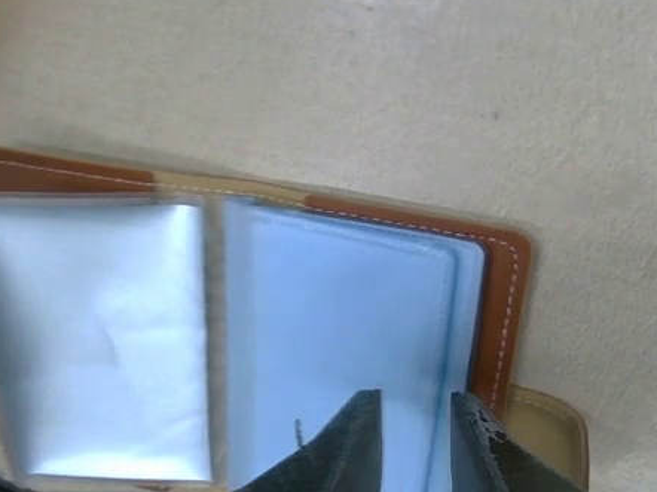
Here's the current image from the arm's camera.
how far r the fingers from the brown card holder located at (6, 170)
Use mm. Measured from the fingertips, the brown card holder located at (6, 170) is 137 mm away.
